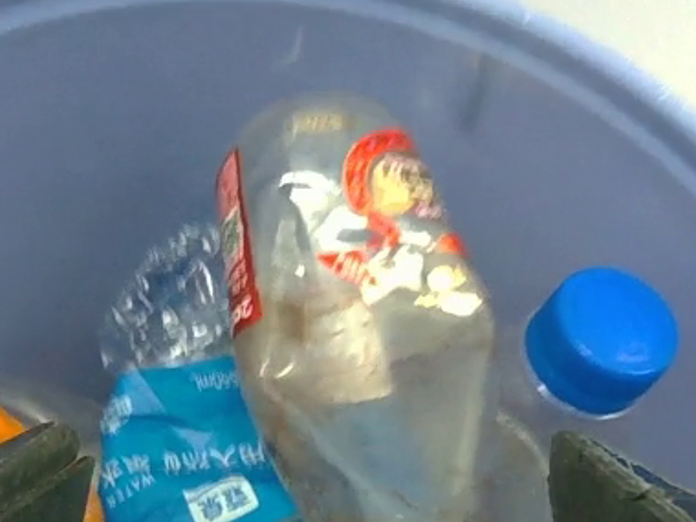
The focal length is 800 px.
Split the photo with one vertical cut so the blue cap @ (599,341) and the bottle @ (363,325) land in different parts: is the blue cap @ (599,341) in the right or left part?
right
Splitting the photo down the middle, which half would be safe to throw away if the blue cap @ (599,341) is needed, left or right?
left
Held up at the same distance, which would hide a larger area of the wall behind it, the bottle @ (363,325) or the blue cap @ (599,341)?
the bottle
